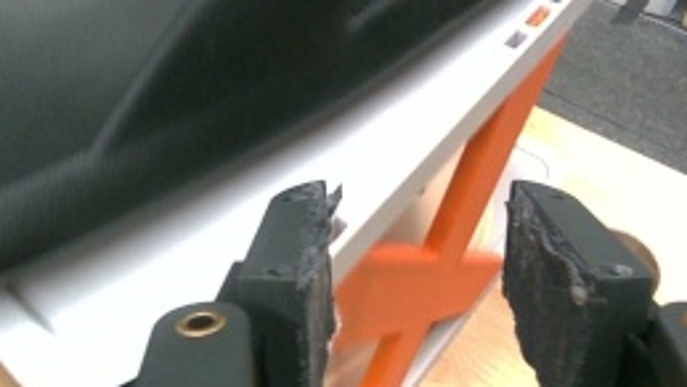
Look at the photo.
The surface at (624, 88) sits 128.0 centimeters from the camera.
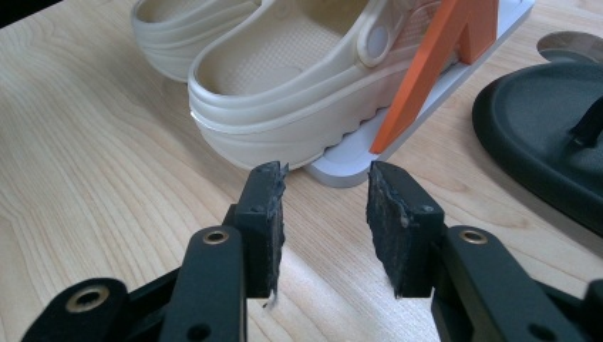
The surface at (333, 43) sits 20.9 centimeters from the camera.
